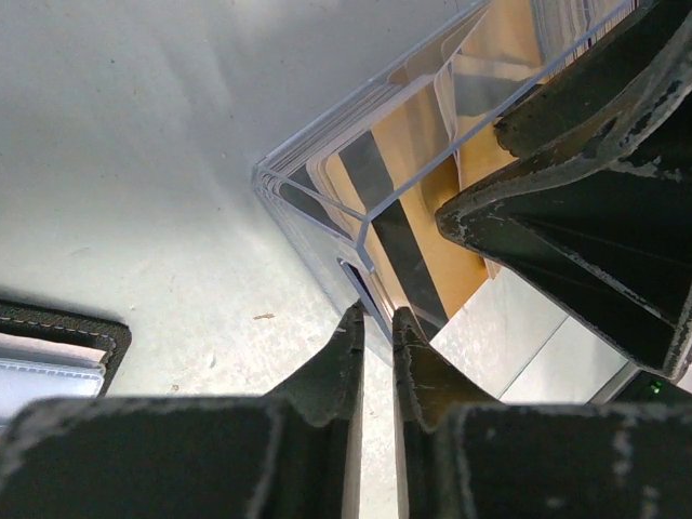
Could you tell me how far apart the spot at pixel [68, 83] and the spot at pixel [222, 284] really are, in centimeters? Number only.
6.8
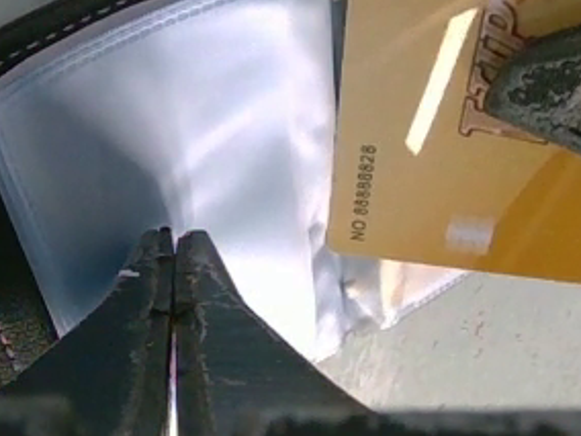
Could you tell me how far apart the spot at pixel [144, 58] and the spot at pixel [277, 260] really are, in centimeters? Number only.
5.6
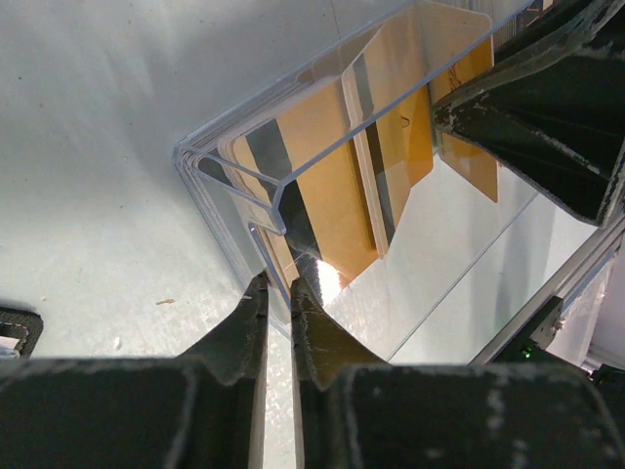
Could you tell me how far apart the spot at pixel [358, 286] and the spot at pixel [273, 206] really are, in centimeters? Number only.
12.1
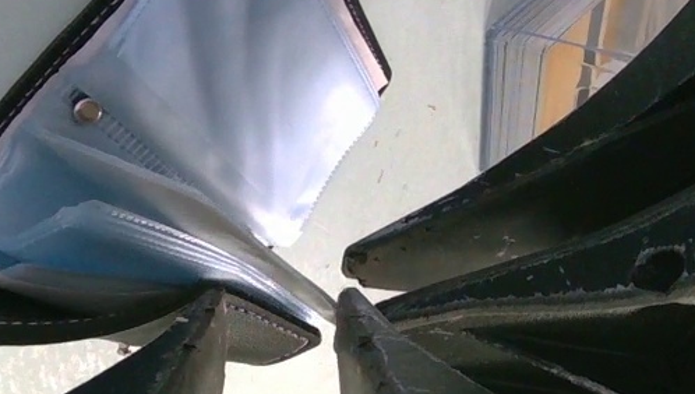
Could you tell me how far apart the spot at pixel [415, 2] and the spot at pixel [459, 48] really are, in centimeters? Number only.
4.3
